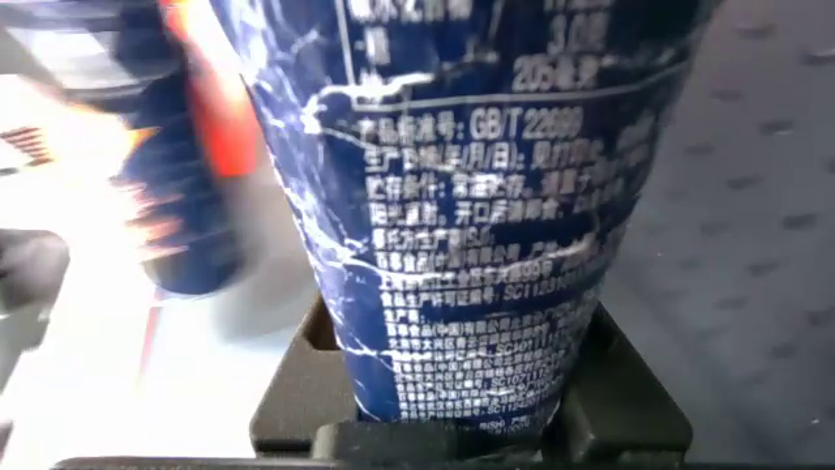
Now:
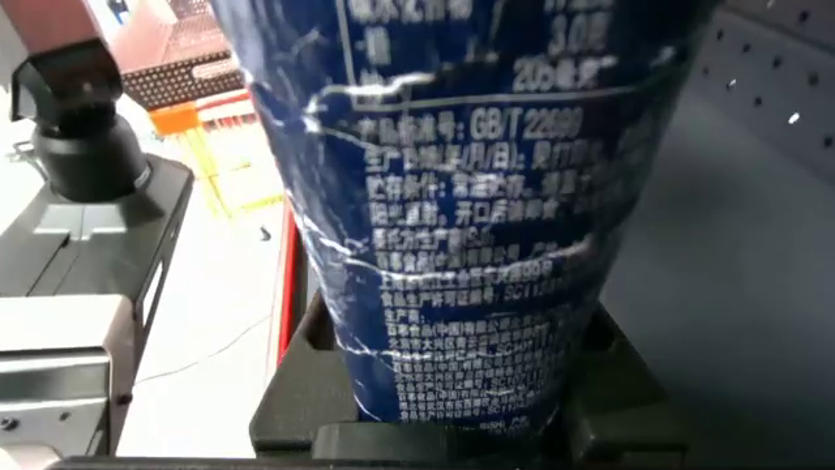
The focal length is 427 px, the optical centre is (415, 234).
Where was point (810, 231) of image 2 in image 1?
[613, 314]
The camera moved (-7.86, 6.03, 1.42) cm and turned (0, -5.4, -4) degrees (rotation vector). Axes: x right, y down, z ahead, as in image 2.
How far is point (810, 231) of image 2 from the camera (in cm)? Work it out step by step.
In image 1: (613, 314)
Lens distortion: small
Without the rotation = (613, 314) rotated by (0, 5.4, 4) degrees = (658, 334)
Parallax in x = 658 - 810 = -152 px
Pixels from centre = 658 - 415 = 243 px
Depth = (focal length · move right - pixels from centre · move ahead) / parallax = (427 · (-7.86) - 243 · 1.42) / (-152) = (-3356.22 - 345.06) / (-152) = -3701.28 / (-152) = 24.4 cm
